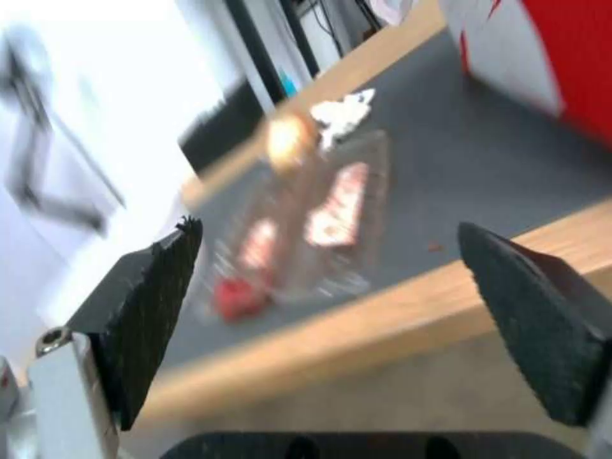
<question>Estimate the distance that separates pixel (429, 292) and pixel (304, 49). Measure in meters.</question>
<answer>1.467 metres</answer>
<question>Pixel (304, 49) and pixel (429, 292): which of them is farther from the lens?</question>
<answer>pixel (304, 49)</answer>
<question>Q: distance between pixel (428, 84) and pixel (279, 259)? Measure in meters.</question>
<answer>0.273 metres</answer>
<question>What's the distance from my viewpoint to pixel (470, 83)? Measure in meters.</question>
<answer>0.360 metres</answer>
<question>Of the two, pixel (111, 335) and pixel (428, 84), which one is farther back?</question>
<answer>pixel (428, 84)</answer>
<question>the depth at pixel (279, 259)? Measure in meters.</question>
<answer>0.347 metres</answer>
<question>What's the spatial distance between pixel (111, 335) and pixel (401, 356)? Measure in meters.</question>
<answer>0.213 metres</answer>
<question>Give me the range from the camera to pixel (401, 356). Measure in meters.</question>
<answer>0.238 metres</answer>
